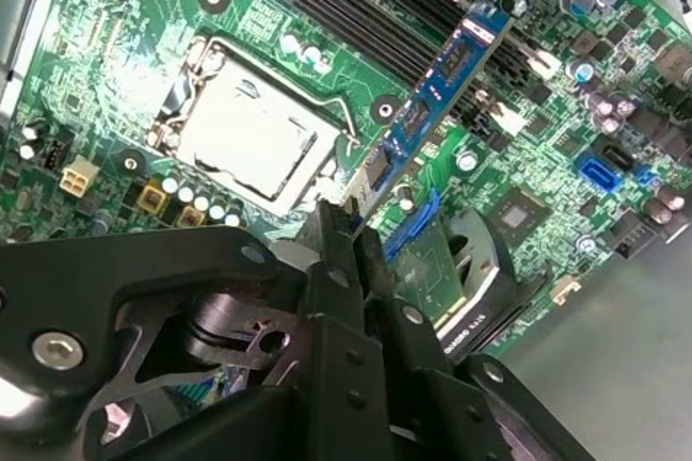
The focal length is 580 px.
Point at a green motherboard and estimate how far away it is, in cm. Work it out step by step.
Position in the image: (204, 89)
Edge pixels: (40, 45), (690, 183)
Apparent size = √((690 − 40)² + (183 − 45)²) = 664 px
Actual size ≈ 25.9 cm
Depth = focal length × actual size / apparent size = 580 × 25.9 / 664 = 22.6 cm
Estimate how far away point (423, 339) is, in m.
0.121
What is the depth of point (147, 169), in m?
0.242
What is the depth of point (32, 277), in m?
0.081
